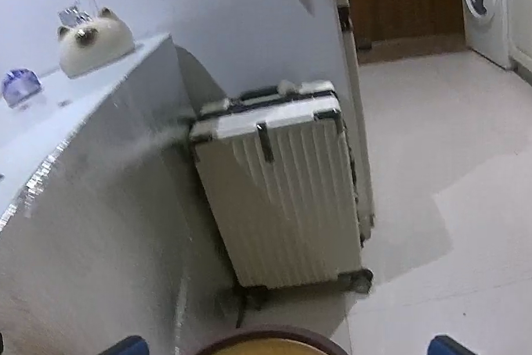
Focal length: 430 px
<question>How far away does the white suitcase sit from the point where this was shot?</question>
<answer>Approx. 37.1 in</answer>
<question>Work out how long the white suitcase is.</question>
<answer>Approx. 20.4 in</answer>
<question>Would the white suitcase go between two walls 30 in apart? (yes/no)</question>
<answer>Yes</answer>
